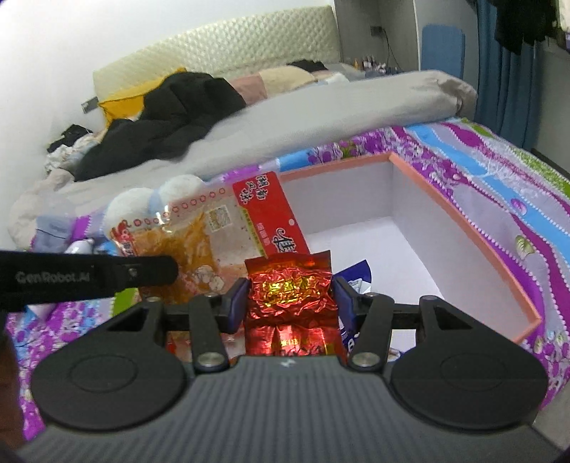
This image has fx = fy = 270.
**Question:** Is the spot at <316, 72> further away from the camera than the spot at <169, 131>? (yes/no)
**Answer:** Yes.

**Question:** need distance the spot at <316, 72> to the spot at <106, 202>
Measure in m. Digits only.
**Answer:** 1.063

**Question:** Tell me how far into the scene the spot at <213, 173> sits, measured from the camera. Measure in m. Digits only.
**Answer:** 0.567

**Question:** Which is closer to the camera if you compare the spot at <112, 352> and the spot at <304, 312>?
**Answer:** spot at <112, 352>

**Question:** Depth to the spot at <106, 202>, please. Measure in m. Digits only.
**Answer:** 0.559

